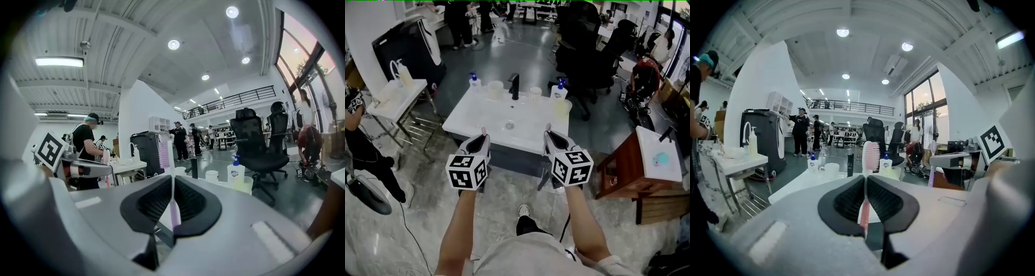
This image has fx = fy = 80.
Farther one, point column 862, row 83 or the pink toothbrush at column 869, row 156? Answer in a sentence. Point column 862, row 83 is further.
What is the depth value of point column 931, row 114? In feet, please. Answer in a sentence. Point column 931, row 114 sits about 11.0 feet away.
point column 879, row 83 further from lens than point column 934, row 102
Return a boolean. true
